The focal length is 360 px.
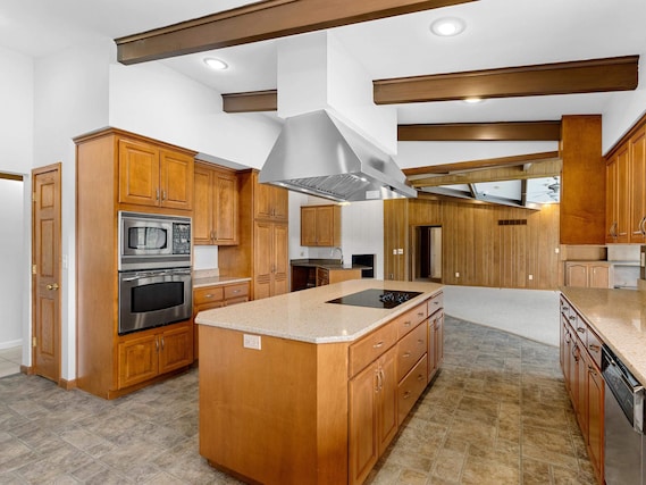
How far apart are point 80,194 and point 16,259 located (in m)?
2.40

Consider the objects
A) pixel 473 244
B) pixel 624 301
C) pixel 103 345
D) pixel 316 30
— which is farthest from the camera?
pixel 473 244

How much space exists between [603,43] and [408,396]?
2.77 meters

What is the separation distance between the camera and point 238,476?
6.73 ft

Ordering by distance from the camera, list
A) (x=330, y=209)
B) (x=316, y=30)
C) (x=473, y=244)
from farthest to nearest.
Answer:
1. (x=473, y=244)
2. (x=330, y=209)
3. (x=316, y=30)

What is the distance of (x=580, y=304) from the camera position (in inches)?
99.8

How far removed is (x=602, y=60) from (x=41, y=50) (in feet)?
15.6

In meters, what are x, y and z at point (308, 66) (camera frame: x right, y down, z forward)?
(-0.10, -1.23, 2.52)

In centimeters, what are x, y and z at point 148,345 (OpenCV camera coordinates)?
(-162, 96, 337)

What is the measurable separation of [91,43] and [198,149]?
3.97 feet

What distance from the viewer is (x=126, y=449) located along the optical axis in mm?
2378

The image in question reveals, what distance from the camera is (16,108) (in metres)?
3.57

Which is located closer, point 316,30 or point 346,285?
point 316,30

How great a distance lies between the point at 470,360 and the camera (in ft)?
13.7

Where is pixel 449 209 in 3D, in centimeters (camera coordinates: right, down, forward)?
(403, -105, 1153)

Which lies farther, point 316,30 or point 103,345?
point 103,345

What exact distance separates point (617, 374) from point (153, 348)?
3.43 m

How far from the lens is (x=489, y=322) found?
6.24 metres

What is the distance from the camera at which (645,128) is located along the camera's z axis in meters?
2.37

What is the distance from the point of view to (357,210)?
25.5 ft

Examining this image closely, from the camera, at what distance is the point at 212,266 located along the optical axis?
4.75 m

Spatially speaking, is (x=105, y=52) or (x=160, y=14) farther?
(x=105, y=52)

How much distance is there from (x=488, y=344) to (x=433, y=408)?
2271 millimetres
